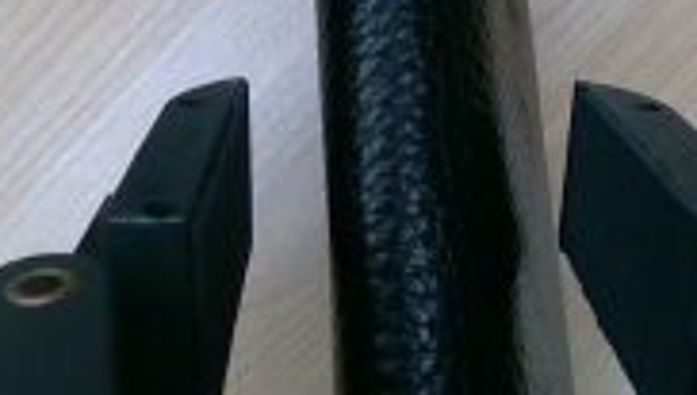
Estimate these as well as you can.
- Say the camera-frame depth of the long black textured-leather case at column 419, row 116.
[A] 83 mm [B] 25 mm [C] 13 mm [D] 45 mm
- [A] 83 mm
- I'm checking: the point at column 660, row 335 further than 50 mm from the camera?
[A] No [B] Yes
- [B] Yes
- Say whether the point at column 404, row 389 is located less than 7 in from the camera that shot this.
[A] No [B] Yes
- [B] Yes
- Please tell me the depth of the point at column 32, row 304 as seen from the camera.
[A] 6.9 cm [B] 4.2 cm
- [A] 6.9 cm
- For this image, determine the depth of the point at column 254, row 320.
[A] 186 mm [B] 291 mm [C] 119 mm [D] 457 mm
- [A] 186 mm
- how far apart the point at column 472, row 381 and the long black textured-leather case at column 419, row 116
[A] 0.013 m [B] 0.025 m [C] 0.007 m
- [B] 0.025 m
